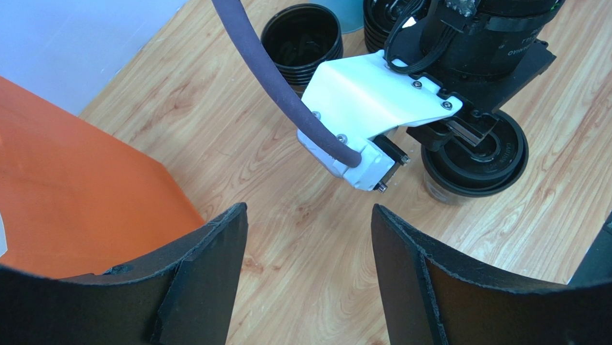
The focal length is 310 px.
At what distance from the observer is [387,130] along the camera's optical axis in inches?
5.77

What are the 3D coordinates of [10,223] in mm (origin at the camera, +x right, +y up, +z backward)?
(-144, -25, -153)

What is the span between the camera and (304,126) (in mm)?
116

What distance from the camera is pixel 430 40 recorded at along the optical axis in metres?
0.17

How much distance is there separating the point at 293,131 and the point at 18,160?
0.30m

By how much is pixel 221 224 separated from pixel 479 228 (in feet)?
1.09

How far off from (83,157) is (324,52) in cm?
28.7

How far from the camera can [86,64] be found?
50.9 cm

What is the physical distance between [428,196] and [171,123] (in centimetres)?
39.1

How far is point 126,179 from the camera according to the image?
30.8 cm

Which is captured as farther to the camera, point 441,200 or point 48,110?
point 441,200

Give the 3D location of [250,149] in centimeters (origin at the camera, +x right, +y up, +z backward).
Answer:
(-8.0, 3.3, -44.8)

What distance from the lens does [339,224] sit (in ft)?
1.27

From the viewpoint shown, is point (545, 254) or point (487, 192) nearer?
point (487, 192)

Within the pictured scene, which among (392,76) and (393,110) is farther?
(392,76)

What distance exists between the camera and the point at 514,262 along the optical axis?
1.093 ft

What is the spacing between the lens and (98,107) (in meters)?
0.54

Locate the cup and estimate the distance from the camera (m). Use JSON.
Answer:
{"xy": [497, 161], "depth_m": 0.262}
